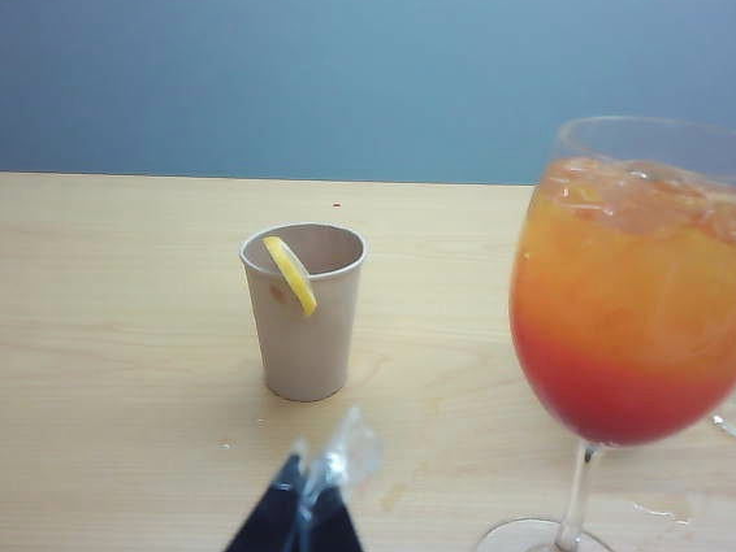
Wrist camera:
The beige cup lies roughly 24.9 centimetres from the fingertips.
